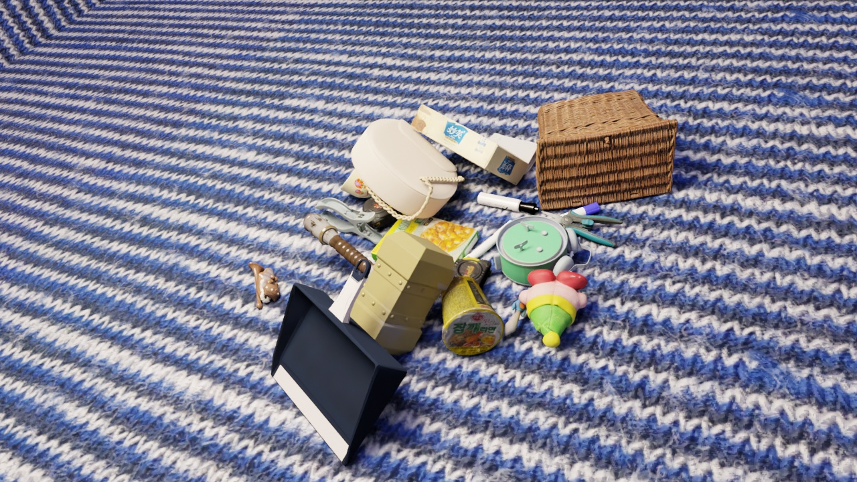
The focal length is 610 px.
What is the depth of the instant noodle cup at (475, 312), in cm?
100.9
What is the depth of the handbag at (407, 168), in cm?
121.1
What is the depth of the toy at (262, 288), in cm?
118.3
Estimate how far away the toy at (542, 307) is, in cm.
98.4
